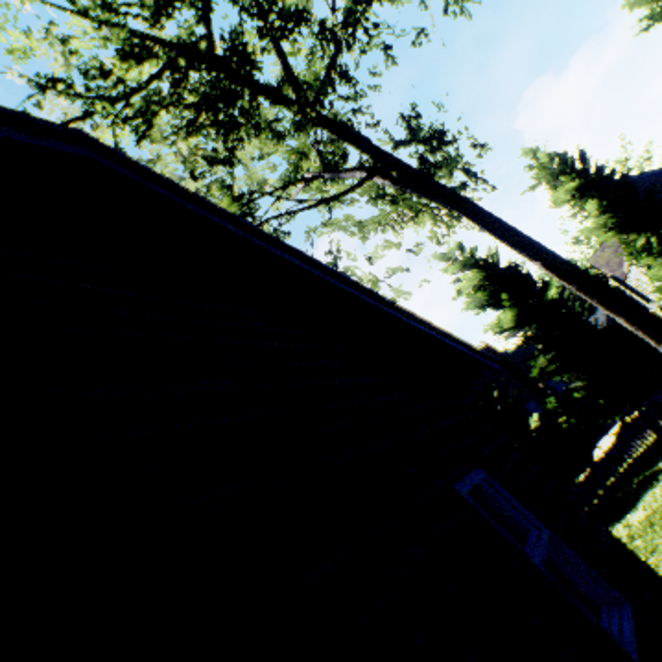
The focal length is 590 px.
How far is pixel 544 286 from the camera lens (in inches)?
1085

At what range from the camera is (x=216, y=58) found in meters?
14.6

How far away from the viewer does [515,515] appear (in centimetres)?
550

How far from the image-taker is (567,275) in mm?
14613

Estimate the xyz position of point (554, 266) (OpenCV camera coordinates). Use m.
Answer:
(5.64, -1.69, 14.73)

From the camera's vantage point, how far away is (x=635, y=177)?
4736 centimetres

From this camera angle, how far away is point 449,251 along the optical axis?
28599mm

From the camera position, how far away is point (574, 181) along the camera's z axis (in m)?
27.4

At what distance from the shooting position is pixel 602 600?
5.18 m

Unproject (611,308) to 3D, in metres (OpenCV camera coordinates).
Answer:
(6.81, -0.60, 14.28)

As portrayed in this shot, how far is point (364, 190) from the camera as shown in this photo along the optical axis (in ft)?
65.3

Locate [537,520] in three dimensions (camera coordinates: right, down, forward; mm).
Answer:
(1849, 1655, 5441)
